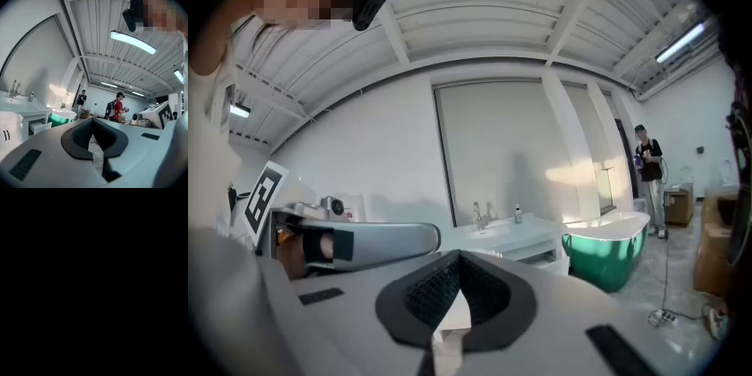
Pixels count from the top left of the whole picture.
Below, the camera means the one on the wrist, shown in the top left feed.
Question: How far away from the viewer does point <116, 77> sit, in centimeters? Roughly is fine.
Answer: Around 304 cm.

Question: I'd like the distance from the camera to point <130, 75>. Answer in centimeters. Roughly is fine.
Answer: Point <130, 75> sits about 244 cm away.

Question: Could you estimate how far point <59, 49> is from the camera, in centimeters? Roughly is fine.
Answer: Estimated at 104 cm.

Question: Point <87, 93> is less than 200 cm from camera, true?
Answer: no

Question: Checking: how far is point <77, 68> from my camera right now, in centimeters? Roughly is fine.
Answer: That's 245 cm.

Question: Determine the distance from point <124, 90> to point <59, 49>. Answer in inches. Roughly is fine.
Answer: Best guess: 175 in.

